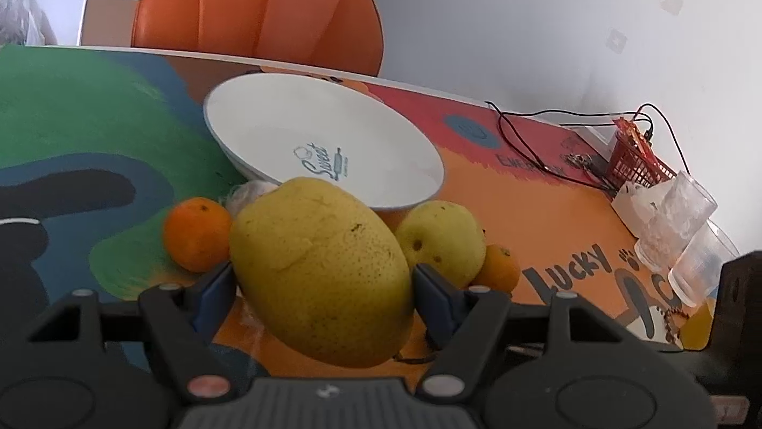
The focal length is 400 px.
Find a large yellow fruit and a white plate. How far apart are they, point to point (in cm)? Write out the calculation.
Large yellow fruit: at (320, 268), depth ≈ 12.0 cm
White plate: at (281, 127), depth ≈ 35.9 cm
Difference across the image ≈ 8.1 cm
Depth difference = 35.9 - 12.0 = 23.9 cm
Straight-line distance = √(difference across the image² + depth difference²) = √(8.1² + 23.9²) = 25.2 cm
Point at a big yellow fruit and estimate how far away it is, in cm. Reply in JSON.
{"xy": [440, 234], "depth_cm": 22.3}
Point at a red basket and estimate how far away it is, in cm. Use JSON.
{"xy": [628, 166], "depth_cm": 57.4}
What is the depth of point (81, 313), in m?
0.079
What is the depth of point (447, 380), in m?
0.061
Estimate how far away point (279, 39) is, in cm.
75.3
